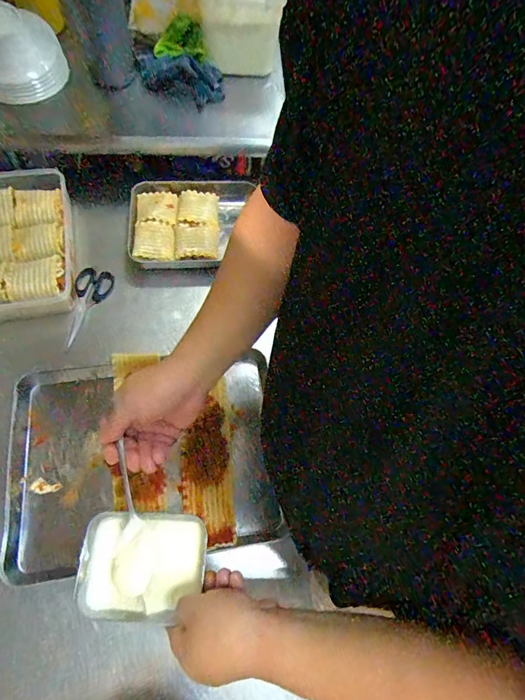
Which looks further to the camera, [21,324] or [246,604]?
[21,324]

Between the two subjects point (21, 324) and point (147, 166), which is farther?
point (147, 166)

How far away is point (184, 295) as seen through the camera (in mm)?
753

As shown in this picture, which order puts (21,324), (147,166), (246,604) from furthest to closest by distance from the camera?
(147,166) → (21,324) → (246,604)

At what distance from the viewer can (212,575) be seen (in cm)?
43.9

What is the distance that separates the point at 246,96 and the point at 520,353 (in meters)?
0.736

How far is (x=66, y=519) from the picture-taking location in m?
0.560

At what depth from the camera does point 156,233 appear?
745 millimetres

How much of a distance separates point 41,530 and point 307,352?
0.447 metres

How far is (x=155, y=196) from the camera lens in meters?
0.782

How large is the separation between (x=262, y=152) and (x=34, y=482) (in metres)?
0.696

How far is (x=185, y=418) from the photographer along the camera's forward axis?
0.460m

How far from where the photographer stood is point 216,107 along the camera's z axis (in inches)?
30.93

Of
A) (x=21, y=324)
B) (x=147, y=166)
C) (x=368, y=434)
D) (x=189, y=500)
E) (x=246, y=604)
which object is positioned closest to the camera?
(x=246, y=604)

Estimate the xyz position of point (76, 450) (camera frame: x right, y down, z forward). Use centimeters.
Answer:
(-28.6, 15.4, 60.5)

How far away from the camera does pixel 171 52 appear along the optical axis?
0.777 metres

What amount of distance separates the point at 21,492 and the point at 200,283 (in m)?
0.443

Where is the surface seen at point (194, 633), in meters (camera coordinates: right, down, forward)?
(-0.064, 0.265, 0.373)

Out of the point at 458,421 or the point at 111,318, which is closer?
the point at 458,421

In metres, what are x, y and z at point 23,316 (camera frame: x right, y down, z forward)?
(-0.405, -0.057, 0.664)

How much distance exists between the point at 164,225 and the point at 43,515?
20.60 inches

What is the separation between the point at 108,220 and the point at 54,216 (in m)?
0.104

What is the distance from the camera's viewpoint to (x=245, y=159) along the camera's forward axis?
0.771 meters
